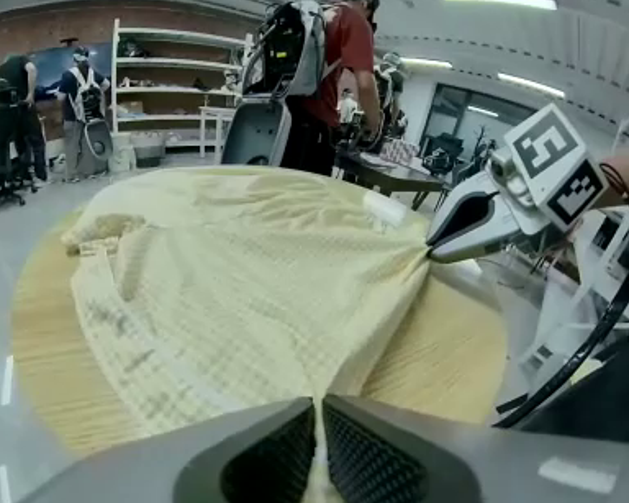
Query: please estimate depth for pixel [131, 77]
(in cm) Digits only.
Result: 286.6
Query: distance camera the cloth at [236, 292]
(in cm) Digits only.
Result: 17.8
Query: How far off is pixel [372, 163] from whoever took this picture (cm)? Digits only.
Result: 144.0
